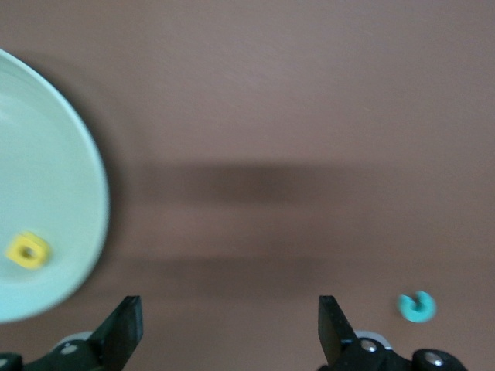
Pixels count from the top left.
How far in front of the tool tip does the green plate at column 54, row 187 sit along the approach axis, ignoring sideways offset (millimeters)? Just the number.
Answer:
58
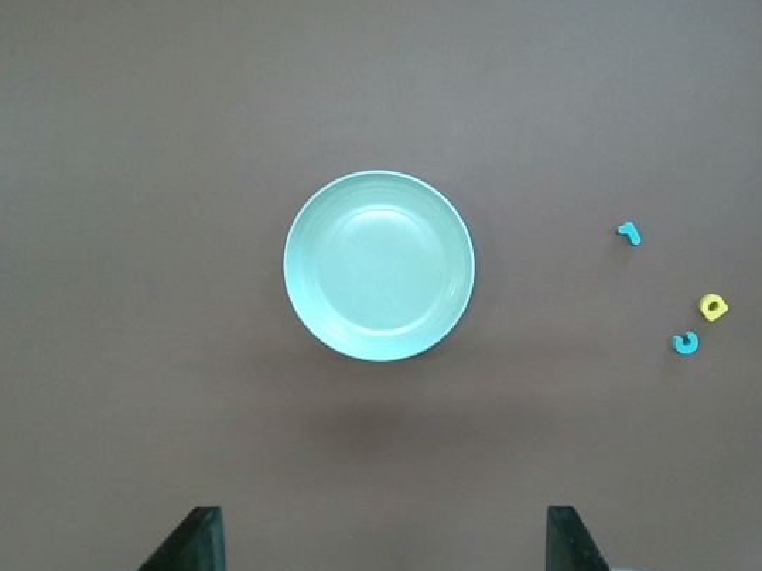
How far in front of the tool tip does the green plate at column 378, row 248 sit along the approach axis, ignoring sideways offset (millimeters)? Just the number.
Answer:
430
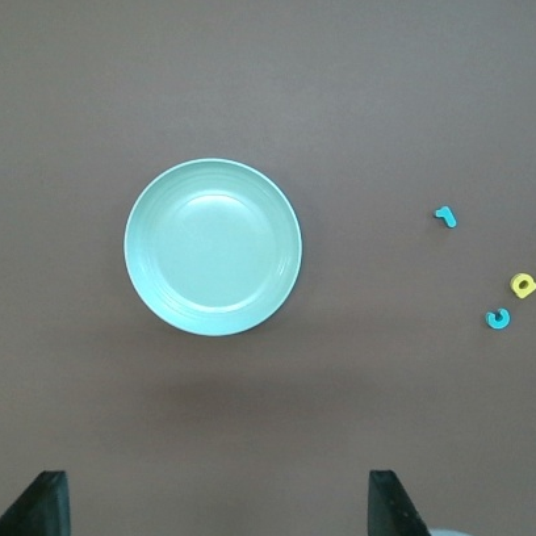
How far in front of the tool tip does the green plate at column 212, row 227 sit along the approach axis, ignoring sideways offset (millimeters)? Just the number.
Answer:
429
